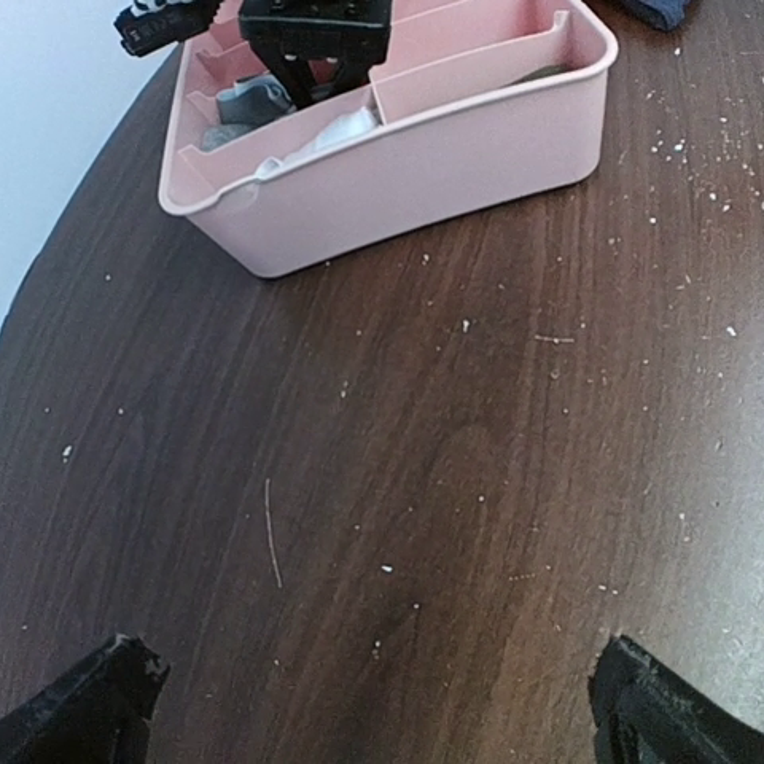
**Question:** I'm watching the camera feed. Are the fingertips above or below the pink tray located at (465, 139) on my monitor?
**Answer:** Below

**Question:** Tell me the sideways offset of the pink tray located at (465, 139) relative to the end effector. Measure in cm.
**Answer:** 4.3 cm right

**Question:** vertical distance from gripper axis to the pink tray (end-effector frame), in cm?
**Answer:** 10.3 cm up

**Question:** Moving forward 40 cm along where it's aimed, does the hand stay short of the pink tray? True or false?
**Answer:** False

